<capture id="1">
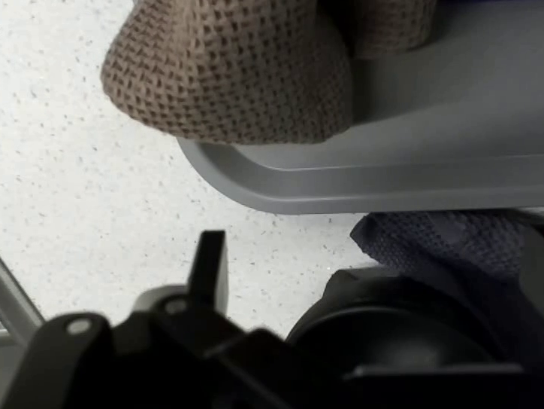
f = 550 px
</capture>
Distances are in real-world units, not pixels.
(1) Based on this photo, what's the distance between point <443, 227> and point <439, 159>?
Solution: 3.5 centimetres.
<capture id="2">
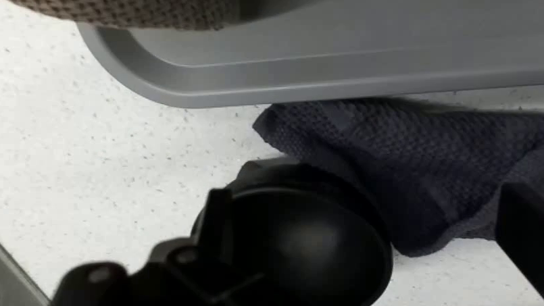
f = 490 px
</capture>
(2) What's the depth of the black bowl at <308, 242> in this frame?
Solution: 34.6 centimetres.
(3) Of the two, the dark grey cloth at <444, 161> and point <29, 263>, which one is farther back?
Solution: Point <29, 263>.
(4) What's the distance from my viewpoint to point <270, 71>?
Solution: 28.1 centimetres.
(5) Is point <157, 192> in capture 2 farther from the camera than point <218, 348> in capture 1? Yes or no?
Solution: Yes.
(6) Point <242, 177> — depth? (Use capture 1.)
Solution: 30.7 centimetres.
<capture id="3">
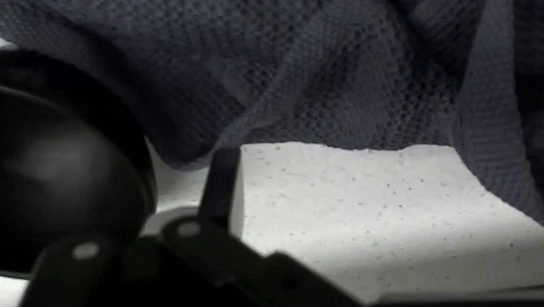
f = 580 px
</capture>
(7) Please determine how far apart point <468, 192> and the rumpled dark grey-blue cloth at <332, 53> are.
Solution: 14.2 centimetres.
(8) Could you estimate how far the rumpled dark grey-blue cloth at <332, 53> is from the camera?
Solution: 22.6 centimetres.
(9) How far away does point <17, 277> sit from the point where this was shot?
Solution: 28.7 centimetres.
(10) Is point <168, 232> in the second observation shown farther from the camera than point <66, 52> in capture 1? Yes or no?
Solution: Yes.
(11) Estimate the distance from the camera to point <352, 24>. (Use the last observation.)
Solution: 21.9 centimetres.
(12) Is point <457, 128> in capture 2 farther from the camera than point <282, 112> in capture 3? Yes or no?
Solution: Yes.
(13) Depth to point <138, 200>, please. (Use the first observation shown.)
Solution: 35.0 centimetres.
